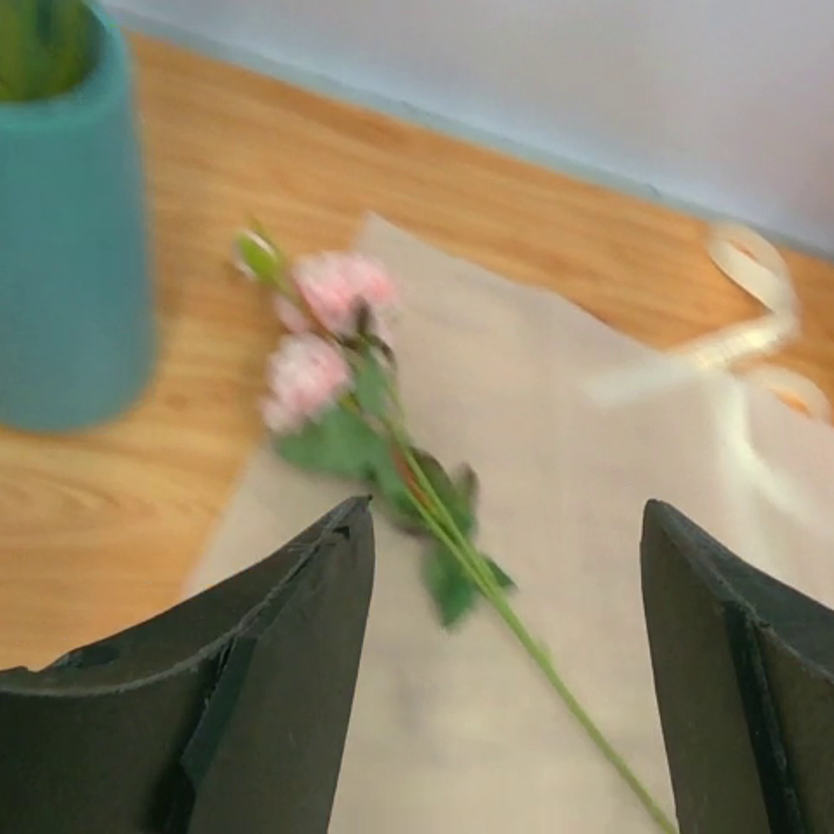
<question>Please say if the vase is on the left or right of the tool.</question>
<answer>With the gripper as reference, the vase sits to the left.</answer>
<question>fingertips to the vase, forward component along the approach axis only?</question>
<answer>Along the gripper's pointing direction, the vase lies ahead of the fingertips by 13.3 centimeters.</answer>
